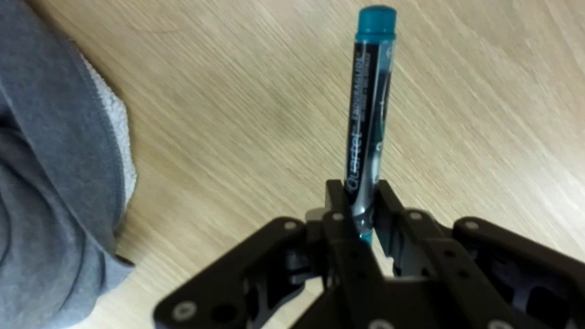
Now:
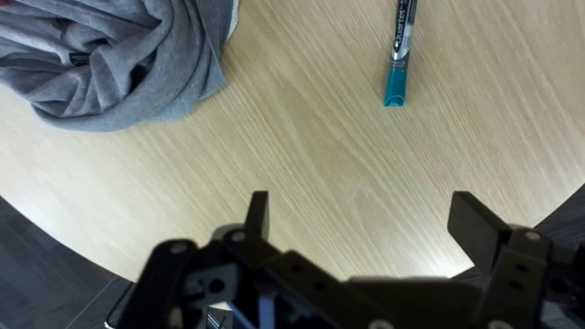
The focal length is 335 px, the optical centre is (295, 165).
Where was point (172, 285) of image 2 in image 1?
on the gripper
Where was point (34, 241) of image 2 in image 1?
out of view
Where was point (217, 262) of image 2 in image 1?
on the gripper
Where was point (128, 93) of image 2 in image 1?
out of view
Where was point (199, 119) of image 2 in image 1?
[112, 307]
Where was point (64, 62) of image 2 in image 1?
out of view
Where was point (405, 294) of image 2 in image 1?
on the gripper
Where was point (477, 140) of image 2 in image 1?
hidden
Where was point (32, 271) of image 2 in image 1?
out of view
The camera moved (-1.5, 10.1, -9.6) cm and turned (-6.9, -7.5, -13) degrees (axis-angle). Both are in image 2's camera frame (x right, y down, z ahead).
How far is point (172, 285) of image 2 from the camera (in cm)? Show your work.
Same point in image 1: it moves with the camera, so can't triangulate
Depth by eye ≈ 9.0 cm
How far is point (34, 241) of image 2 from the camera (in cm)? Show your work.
Same point in image 1: out of view, so can't triangulate
Depth by eye ≈ 140.4 cm
